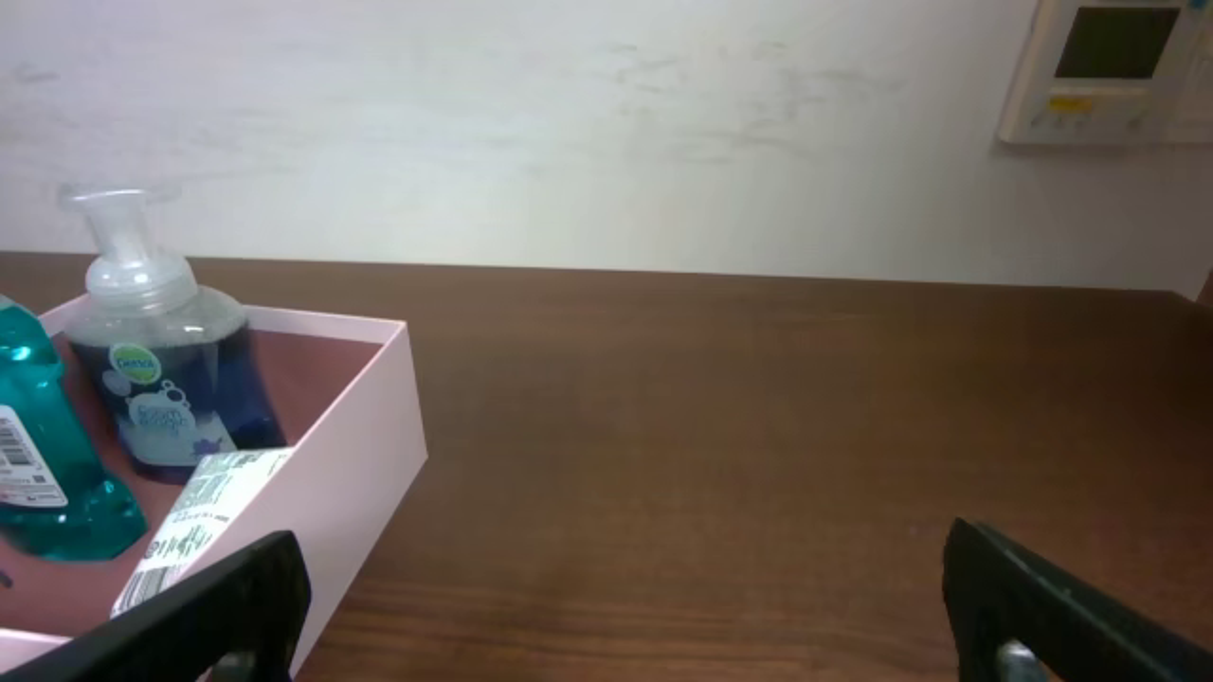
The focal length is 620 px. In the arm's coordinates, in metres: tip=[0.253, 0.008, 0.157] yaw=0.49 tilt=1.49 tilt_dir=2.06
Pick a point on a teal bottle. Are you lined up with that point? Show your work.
Teal bottle: pixel (69, 510)
Going straight down, the gripper lands: below the image
Error right in the image ~ -0.242 m
Error up in the image ~ 0.139 m
Image right, in the arm's axes = (cos(yaw), sin(yaw)) = (cos(0.49), sin(0.49)) = (0.882, 0.471)
Image up, in the arm's axes = (-sin(yaw), cos(yaw)) = (-0.471, 0.882)
Move = error right * image right + error up * image up = -0.242 * (0.882, 0.471) + 0.139 * (-0.471, 0.882) = (-0.279, 0.009) m
Goal = tip + move = (0.253, 0.008) + (-0.279, 0.009) = (-0.026, 0.017) m
Length of the move = sqrt((-0.279)**2 + 0.009**2) = 0.279 m
Lined up (within 0.02 m)? 0.279 >= 0.02, so no
